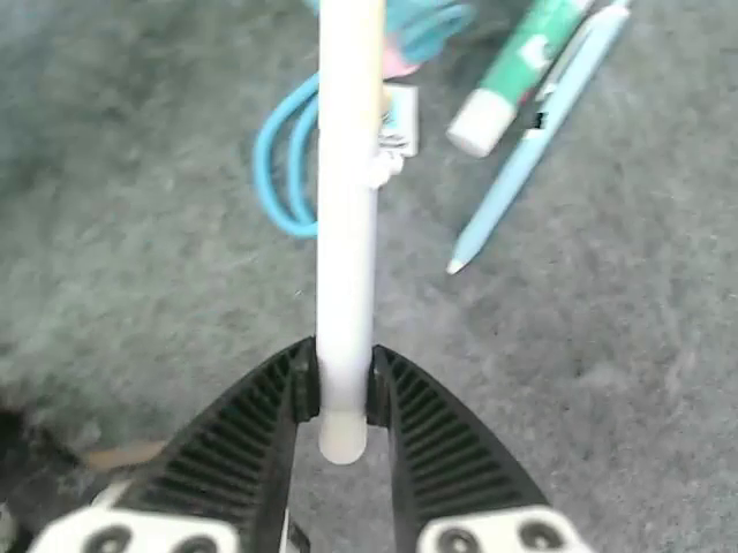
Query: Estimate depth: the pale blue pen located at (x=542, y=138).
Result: Maybe 9.1 in.
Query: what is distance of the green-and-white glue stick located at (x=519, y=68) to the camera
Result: Its depth is about 8.5 in.
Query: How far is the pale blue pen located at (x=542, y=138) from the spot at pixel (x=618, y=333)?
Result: Around 4.2 in.
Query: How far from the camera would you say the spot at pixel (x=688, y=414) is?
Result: I'd say 10.9 in.
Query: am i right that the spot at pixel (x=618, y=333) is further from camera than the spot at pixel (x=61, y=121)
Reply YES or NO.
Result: YES
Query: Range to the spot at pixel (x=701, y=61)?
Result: 9.6 in, roughly.
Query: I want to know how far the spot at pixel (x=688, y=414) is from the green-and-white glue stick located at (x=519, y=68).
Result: The distance is about 7.9 in.
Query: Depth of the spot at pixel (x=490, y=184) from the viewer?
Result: 9.5 in, roughly.
